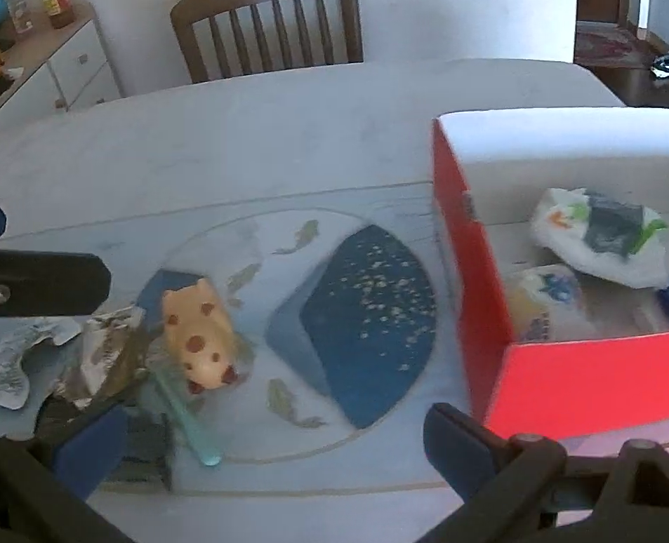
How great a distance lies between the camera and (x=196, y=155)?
1.913 feet

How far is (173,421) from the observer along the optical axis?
1.110ft

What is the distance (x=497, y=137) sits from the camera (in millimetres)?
382

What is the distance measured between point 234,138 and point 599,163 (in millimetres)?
402

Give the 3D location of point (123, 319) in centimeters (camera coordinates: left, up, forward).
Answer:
(15.4, -3.5, 36.2)

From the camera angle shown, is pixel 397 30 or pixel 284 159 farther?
pixel 397 30

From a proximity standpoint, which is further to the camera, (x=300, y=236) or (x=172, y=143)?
(x=172, y=143)

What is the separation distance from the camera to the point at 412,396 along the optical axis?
0.34 m

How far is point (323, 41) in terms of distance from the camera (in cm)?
125.5

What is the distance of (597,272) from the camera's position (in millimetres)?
336

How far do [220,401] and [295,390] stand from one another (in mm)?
53

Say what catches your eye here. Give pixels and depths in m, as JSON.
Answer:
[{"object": "round pouch", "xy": [545, 299], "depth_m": 0.319}, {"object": "yellow spotted toy", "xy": [201, 334], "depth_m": 0.332}, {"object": "red box", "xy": [633, 370], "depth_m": 0.241}, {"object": "green stick", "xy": [184, 415], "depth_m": 0.337}, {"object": "white packet", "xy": [598, 236], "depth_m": 0.345}, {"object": "table", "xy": [289, 138], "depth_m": 0.583}]

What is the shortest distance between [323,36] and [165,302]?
1088 millimetres

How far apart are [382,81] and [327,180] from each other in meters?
0.23

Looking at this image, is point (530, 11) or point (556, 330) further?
point (530, 11)

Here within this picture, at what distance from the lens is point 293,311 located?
401mm

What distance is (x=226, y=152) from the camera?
57.8 cm

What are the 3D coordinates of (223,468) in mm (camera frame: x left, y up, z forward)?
(69, -126, 312)
